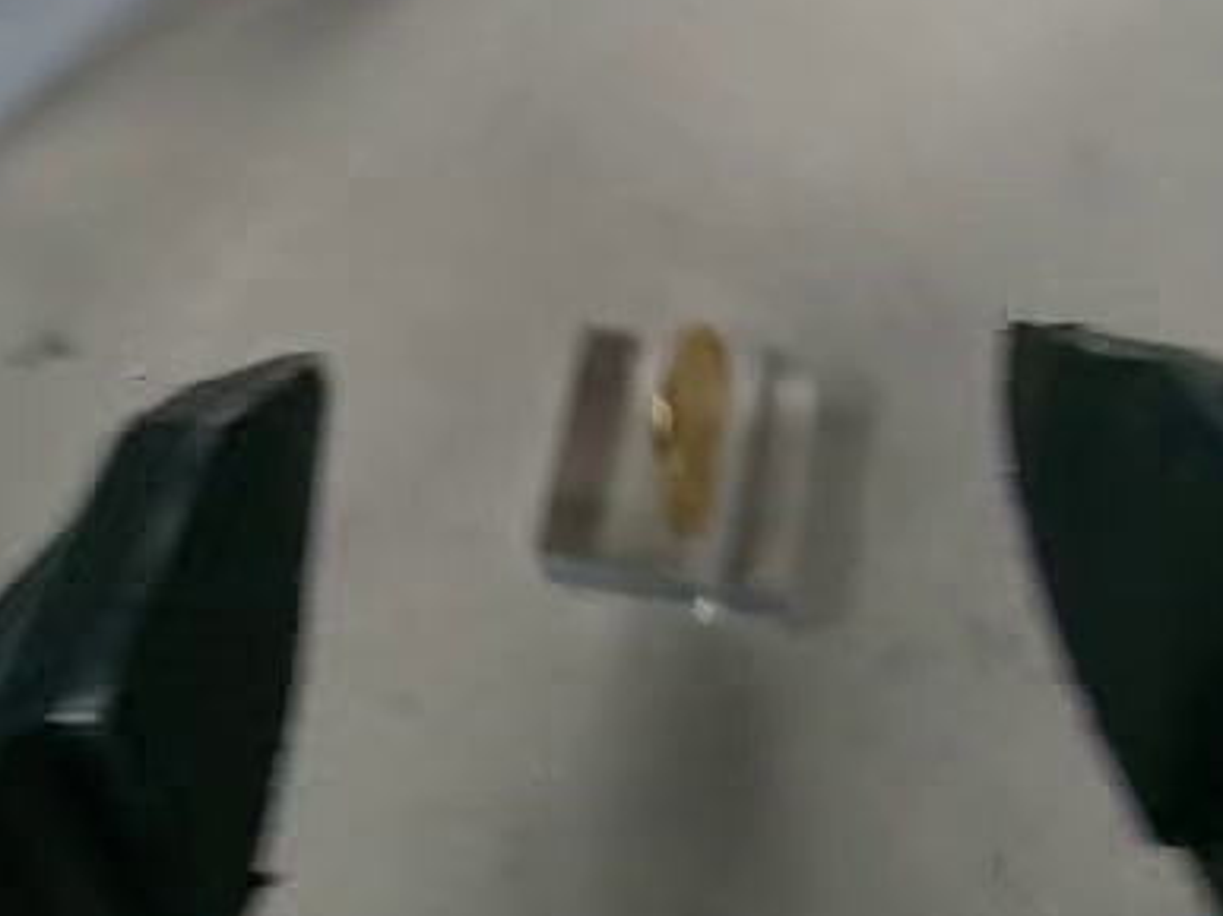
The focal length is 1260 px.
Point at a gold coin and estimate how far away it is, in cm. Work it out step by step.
Pixel: (689, 407)
Edges: (674, 533), (701, 325)
Apparent size = √((701 − 674)² + (533 − 325)²) = 210 px
Physical size ≈ 2.5 cm
Depth = focal length × physical size / apparent size = 1260 × 2.5 / 210 = 15.0 cm
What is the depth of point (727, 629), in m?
0.151
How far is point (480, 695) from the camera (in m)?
0.150
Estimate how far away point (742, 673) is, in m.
0.148
